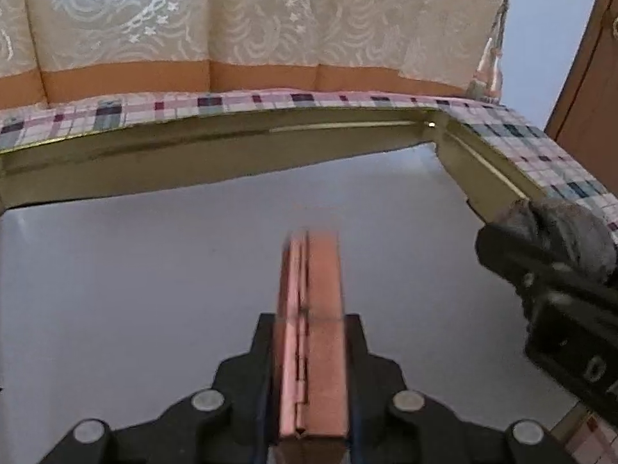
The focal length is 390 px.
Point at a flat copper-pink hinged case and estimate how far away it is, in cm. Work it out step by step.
Position in the image: (311, 303)
Endpoints: (276, 359), (347, 358)
Size in the image = √((347 - 276)² + (359 - 358)²) = 71 px
Real size ≈ 1.7 cm
Distance = focal length × real size / size in the image = 390 × 1.7 / 71 = 9.3 cm
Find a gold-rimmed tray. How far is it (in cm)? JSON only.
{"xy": [218, 133], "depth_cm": 20.9}
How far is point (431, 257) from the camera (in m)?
0.209
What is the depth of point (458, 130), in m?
0.248
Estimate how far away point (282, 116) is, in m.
0.224
